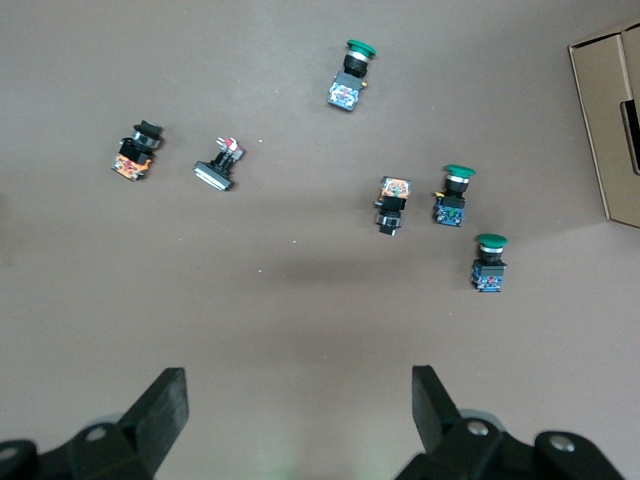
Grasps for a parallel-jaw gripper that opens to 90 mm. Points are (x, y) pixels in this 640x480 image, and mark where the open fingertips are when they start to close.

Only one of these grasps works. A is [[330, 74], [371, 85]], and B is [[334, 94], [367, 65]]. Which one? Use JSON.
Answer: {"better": "A", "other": "too_narrow"}

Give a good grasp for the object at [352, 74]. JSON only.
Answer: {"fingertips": [[329, 69], [373, 86]]}

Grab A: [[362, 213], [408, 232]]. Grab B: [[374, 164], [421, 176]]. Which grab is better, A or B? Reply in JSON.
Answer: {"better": "A", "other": "slips"}

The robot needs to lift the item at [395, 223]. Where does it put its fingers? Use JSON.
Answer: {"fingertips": [[367, 201], [409, 209]]}

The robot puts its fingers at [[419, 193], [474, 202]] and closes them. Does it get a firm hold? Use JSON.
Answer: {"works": true}

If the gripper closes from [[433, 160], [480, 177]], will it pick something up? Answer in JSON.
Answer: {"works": true}

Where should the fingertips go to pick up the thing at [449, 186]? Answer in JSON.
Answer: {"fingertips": [[426, 191], [468, 197]]}

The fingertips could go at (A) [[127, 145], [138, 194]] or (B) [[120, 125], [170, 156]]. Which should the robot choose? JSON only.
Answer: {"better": "B", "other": "finger_hits_object"}

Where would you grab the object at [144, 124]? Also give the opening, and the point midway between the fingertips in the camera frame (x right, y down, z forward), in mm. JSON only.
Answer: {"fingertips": [[117, 139], [166, 158]], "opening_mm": 69, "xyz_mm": [-240, -123, 513]}

